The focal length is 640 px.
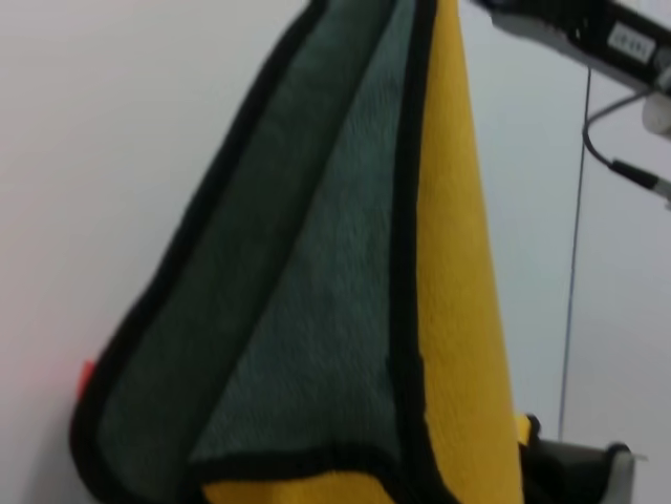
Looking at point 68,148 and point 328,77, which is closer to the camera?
point 328,77

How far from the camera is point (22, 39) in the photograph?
418mm

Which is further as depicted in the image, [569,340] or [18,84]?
[569,340]

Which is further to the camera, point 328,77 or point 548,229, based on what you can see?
point 548,229

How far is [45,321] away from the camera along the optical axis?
16.81 inches

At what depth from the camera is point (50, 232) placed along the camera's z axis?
0.430 metres

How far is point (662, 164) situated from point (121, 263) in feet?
2.527

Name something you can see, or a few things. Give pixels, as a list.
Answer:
- cable (620, 167)
- folded towel (316, 316)

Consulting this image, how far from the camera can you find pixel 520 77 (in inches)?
32.24

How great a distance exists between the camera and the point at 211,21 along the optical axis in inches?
20.32

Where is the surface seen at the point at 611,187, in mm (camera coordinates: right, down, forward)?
(402, -96, 916)

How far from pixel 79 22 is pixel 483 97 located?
1.582 feet

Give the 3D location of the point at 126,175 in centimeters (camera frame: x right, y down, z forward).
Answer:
(-14.7, -5.7, 46.6)

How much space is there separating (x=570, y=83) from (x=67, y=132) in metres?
0.710

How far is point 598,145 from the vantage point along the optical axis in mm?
933

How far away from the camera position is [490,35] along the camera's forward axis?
780 millimetres

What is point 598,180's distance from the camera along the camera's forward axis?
36.30 inches

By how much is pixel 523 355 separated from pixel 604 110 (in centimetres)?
38.2
